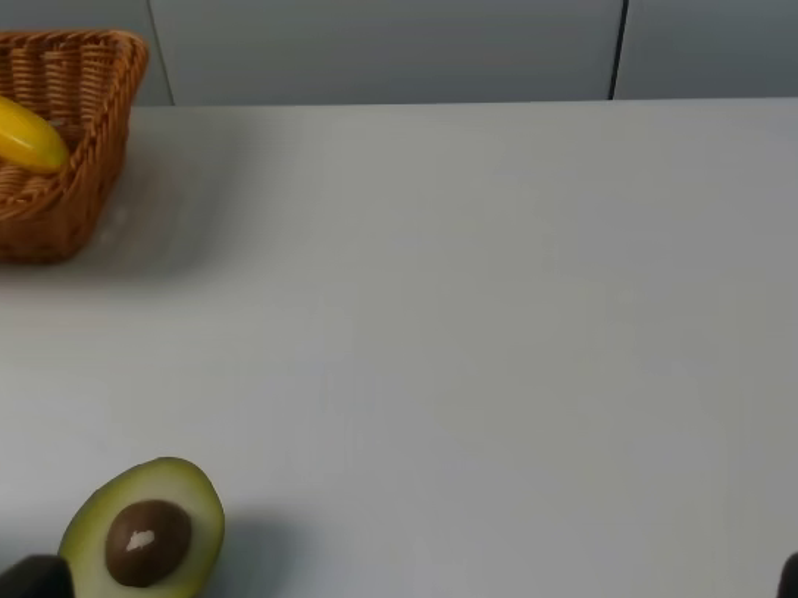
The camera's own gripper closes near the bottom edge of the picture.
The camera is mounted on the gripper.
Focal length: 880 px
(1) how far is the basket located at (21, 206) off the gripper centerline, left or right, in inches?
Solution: Should be 8.1 in to the left.
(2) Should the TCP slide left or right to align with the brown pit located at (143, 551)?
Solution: My answer: left.
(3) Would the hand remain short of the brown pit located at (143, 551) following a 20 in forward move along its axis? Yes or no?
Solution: no
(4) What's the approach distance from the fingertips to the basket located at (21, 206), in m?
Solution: About 0.395 m along the axis.
